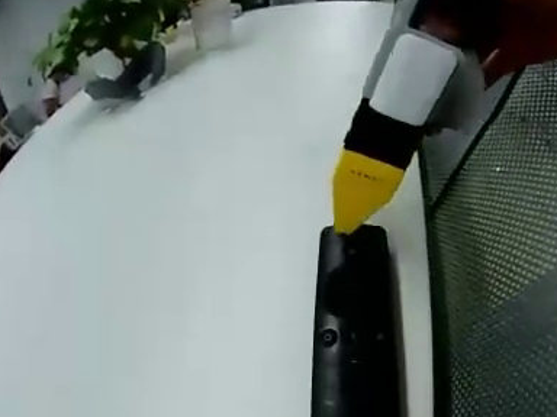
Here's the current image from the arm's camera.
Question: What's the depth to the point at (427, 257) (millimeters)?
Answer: 154 mm

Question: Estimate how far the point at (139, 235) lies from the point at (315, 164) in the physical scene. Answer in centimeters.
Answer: 15 cm

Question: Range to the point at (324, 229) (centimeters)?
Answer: 17 cm

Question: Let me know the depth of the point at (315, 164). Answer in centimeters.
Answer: 23 cm

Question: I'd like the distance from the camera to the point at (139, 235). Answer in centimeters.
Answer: 22 cm

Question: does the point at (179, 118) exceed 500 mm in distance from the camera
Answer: No

